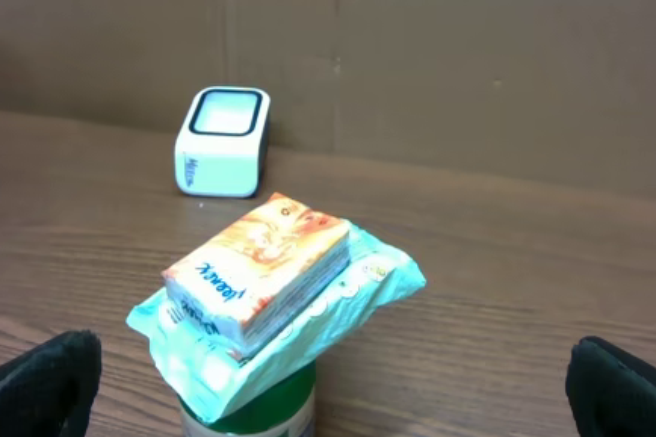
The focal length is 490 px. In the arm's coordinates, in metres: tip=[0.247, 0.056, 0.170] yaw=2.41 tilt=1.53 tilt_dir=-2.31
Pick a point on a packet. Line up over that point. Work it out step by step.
Packet: at (216, 378)
Spot straight below the gripper: below the picture
Error right in the picture: about -0.044 m
Error up in the picture: about 0.069 m
Picture right, in the arm's axes = (cos(yaw), sin(yaw)) = (cos(2.41), sin(2.41)) = (-0.744, 0.668)
Picture up, in the arm's axes = (-sin(yaw), cos(yaw)) = (-0.668, -0.744)
Move = error right * picture right + error up * picture up = -0.044 * (-0.744, 0.668) + 0.069 * (-0.668, -0.744) = (-0.013, -0.081) m
Goal = tip + move = (0.247, 0.056) + (-0.013, -0.081) = (0.234, -0.025) m
Distance to move = sqrt((-0.013)^2 + (-0.081)^2) = 0.082 m
Lined up already (within 0.02 m)? 0.082 >= 0.02, so no
